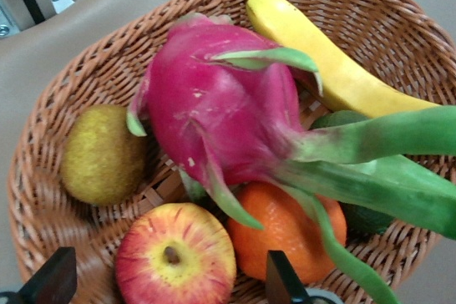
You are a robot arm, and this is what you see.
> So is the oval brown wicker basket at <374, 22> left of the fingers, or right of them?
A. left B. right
B
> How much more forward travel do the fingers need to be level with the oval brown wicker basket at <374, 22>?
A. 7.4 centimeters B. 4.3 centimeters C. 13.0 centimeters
C
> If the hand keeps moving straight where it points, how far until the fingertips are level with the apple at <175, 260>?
1.2 centimeters
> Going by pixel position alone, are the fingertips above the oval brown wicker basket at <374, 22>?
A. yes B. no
B
